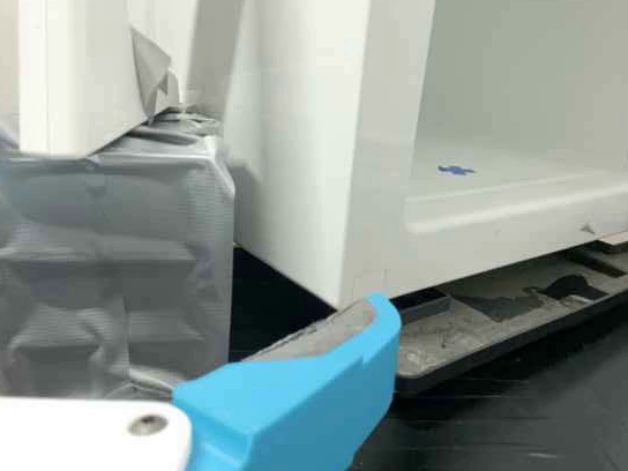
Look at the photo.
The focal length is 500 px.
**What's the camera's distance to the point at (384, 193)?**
0.206 meters

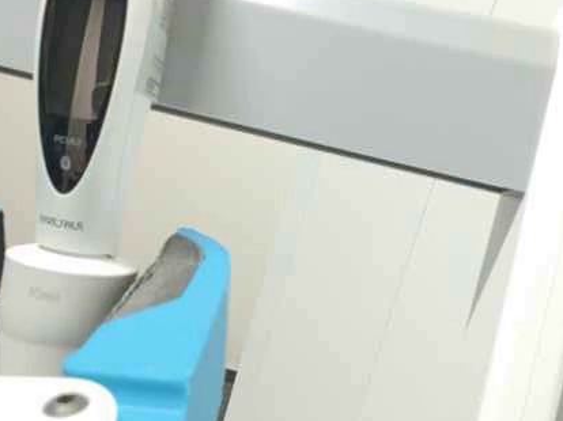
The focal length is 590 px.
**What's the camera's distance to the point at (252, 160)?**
0.830 meters

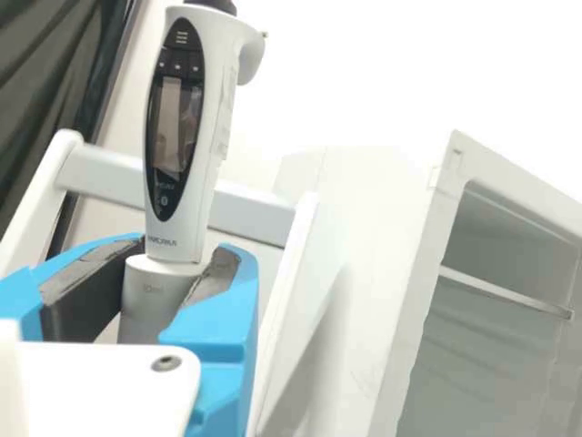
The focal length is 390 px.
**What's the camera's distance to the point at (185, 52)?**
0.110 meters

